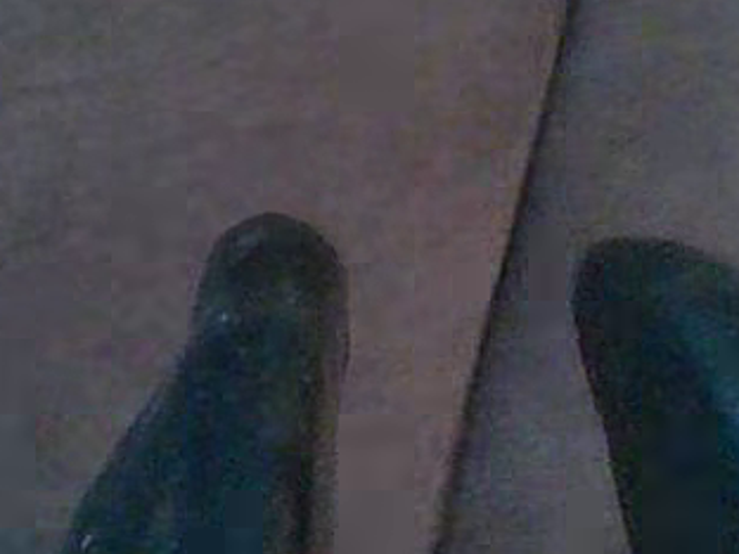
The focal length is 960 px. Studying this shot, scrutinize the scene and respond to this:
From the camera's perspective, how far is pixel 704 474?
0.071m

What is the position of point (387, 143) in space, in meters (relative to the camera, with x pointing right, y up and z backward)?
(0.004, 0.033, -0.233)

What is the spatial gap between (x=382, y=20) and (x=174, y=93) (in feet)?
0.174

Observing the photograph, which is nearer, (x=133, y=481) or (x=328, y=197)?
(x=133, y=481)

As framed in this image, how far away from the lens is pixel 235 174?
226 millimetres

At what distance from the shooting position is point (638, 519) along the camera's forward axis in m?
0.087

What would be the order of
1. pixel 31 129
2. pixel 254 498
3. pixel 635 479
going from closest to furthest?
pixel 254 498 → pixel 635 479 → pixel 31 129

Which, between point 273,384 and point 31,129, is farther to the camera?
point 31,129

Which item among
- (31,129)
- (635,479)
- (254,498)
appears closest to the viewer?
(254,498)

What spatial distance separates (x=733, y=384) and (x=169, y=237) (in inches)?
6.78

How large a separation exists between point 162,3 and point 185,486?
0.178 meters

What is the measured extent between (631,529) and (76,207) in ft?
0.534

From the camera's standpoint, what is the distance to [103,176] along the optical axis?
22.0cm

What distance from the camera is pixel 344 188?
0.232m

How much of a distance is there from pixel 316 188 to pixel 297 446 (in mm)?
170

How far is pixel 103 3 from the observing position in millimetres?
215

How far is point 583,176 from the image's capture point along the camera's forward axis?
24.6cm

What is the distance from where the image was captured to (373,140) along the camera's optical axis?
232 mm

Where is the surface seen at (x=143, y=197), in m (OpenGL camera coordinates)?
(-0.054, 0.019, -0.222)

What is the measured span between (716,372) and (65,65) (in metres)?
0.183

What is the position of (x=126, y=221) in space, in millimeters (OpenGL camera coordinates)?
(-58, 13, -222)

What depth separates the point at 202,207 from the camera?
0.225 m
